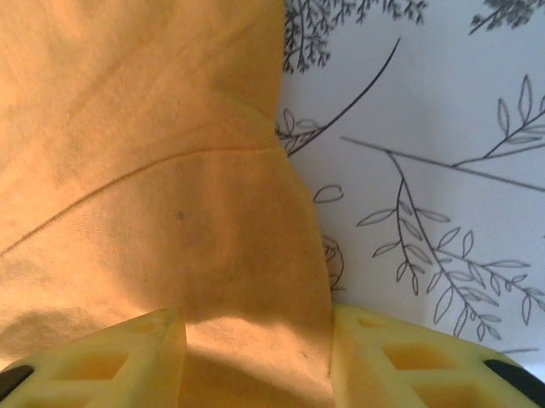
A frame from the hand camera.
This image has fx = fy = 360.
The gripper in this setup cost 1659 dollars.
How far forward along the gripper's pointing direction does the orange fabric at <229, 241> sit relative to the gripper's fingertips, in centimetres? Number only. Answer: 0.5
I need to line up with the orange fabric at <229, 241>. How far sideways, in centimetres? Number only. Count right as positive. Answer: -0.6
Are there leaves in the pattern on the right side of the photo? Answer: Yes, leaves are drawn along the branches there.
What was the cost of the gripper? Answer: 1659 dollars
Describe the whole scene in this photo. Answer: A piece of orange cloth with a visible seam covers the left side of the view. It lies on a white surface decorated with dark line drawings of branches and leaves. Two yellow gripper fingers reach in from the bottom edge.
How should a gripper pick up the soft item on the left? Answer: Pinch a fold and lift gently.
